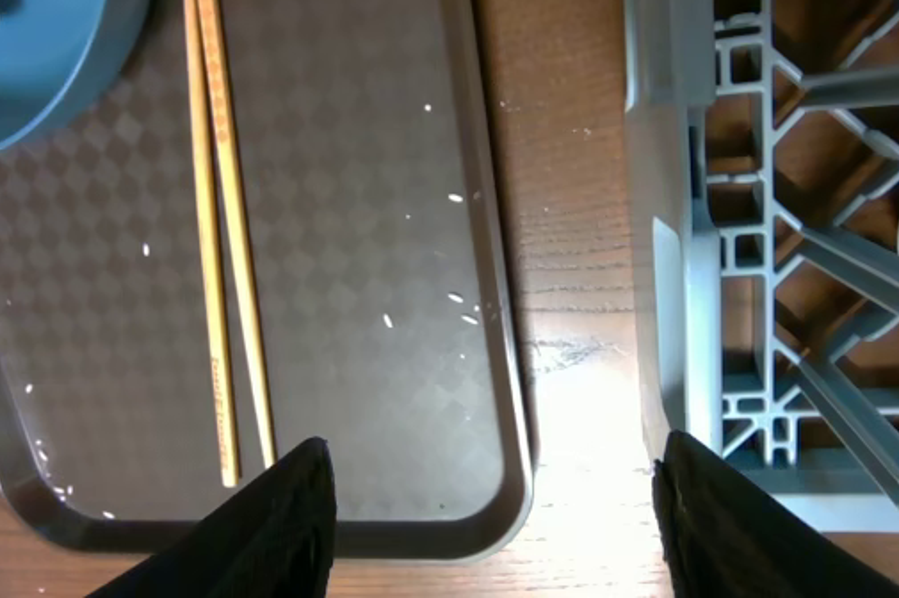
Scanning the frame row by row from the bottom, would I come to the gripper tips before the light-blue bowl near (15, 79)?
yes

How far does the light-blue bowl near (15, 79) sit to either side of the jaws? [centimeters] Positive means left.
22

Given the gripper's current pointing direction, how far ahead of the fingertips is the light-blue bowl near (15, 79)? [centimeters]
20

